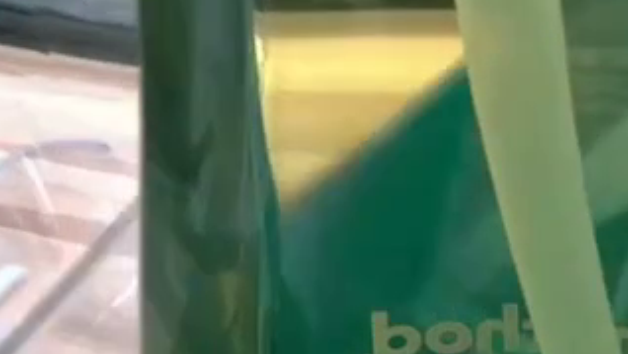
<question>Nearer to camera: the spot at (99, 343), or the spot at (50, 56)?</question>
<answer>spot at (99, 343)</answer>
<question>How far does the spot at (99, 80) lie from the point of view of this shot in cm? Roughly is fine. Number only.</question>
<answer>39</answer>
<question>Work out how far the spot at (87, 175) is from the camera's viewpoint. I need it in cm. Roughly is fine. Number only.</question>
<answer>32</answer>
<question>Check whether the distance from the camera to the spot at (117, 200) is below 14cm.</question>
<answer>no</answer>
